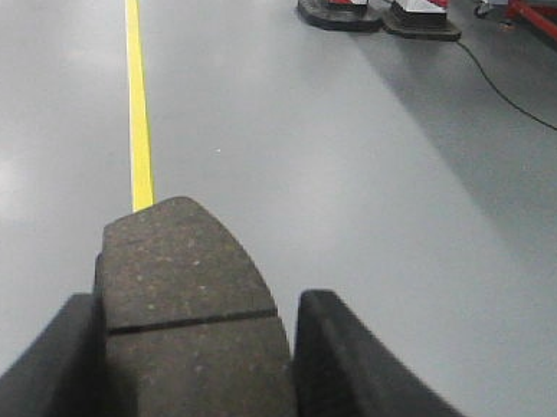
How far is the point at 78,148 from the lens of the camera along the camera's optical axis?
2.054 m

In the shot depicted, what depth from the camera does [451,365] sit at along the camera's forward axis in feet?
5.187

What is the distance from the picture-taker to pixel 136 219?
0.493ft

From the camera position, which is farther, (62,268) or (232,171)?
(232,171)

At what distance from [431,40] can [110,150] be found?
73.83 inches

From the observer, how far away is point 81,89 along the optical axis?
2.385 m

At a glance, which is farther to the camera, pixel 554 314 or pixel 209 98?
pixel 209 98

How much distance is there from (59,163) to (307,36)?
5.157 feet

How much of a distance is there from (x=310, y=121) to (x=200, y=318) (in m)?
2.361

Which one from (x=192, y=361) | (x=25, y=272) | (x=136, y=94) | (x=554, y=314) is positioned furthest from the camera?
(x=136, y=94)

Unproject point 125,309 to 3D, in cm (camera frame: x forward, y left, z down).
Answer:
(12.5, 2.7, 1.8)

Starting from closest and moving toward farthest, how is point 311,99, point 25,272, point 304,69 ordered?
point 25,272
point 311,99
point 304,69

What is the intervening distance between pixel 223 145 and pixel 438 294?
811mm

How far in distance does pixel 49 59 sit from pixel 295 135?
98.2 centimetres

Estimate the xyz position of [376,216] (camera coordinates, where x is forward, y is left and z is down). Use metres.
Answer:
(2.025, -0.269, 0.021)

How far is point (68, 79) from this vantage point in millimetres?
2436

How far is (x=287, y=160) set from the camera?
220.6 cm

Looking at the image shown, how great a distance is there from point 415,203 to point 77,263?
1.004 m

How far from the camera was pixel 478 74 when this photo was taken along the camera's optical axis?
10.078 feet

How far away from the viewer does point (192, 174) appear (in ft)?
6.716

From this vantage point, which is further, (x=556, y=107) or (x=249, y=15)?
(x=249, y=15)

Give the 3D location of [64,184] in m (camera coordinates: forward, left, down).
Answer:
(1.888, 0.583, -0.063)

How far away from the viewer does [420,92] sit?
2825 mm
